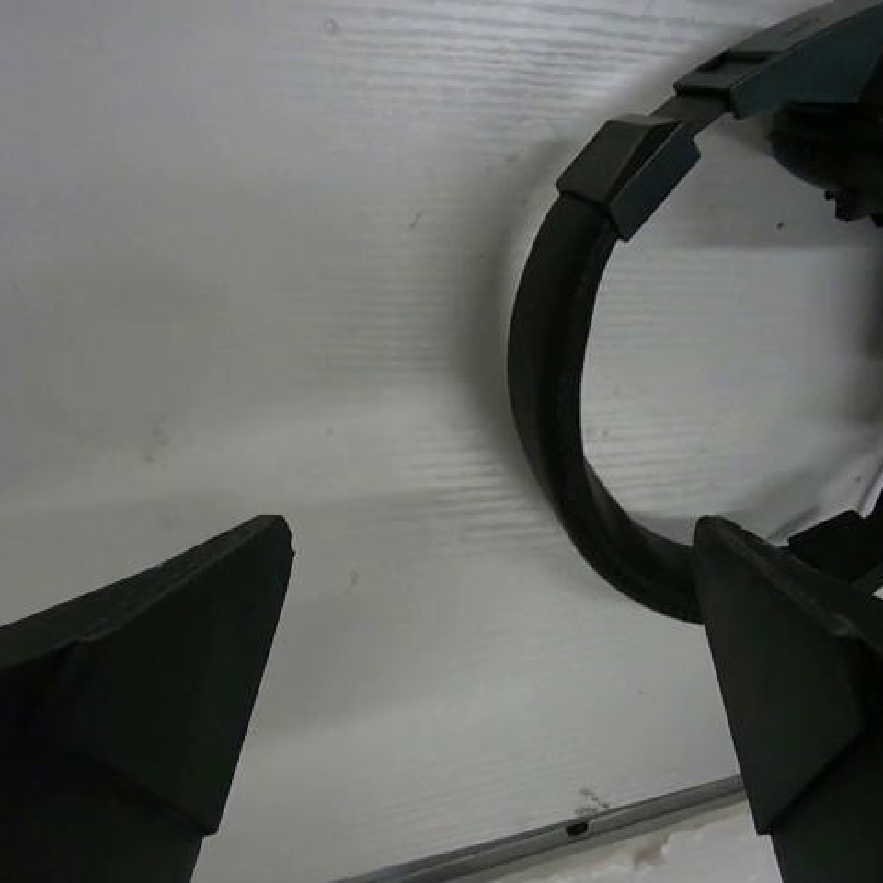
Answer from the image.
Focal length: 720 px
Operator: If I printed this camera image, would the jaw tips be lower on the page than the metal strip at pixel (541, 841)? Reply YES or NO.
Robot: NO.
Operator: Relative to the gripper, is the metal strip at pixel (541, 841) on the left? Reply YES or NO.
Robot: NO.
